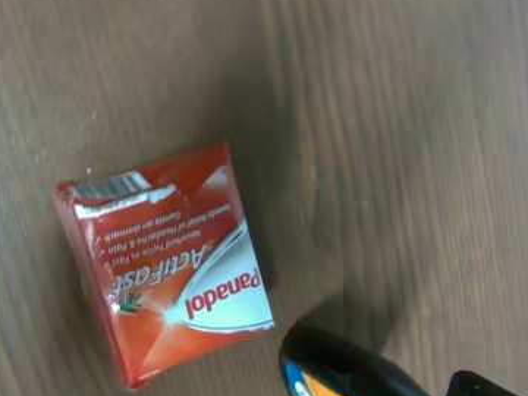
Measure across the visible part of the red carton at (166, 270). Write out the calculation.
Actual span ≈ 8.2 cm
Opposite edges: (139, 168), (190, 357)
Span in the image = √((190 − 139)² + (357 − 168)²) = 196 px
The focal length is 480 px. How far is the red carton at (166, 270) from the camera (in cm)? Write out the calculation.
Distance = focal length × actual span ÷ span in the image = 480 × 8.2 ÷ 196 = 20.1 cm
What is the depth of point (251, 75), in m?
0.23
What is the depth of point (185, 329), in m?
0.20
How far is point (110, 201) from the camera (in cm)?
18.0
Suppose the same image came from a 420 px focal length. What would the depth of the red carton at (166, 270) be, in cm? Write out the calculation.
Distance = focal length × actual span ÷ span in the image = 420 × 8.2 ÷ 196 = 17.6 cm
